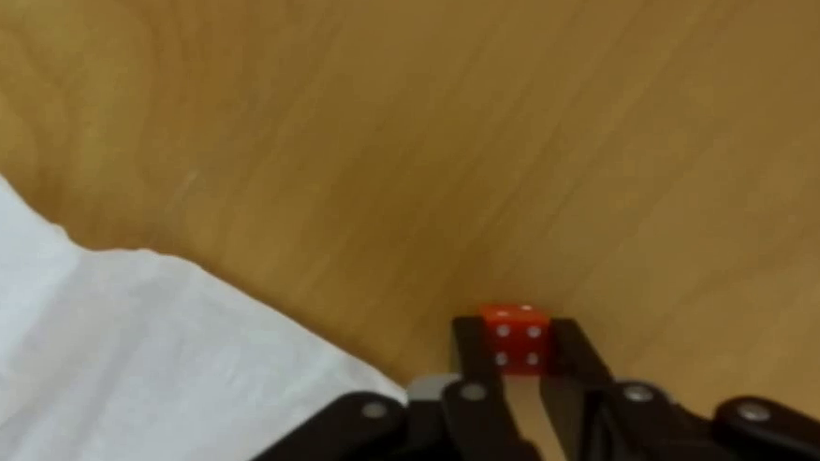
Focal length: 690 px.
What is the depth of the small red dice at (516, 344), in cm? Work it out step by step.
True size ≈ 1.7 cm
Opposite edges: (515, 305), (517, 375)
Size in the image = √((517 - 515)² + (375 - 305)²) = 70 px
Distance from the camera = focal length · true size / size in the image = 690 · 1.7 / 70 = 16.8 cm
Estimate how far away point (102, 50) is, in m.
0.165
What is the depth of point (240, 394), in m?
0.174
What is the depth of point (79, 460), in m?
0.177
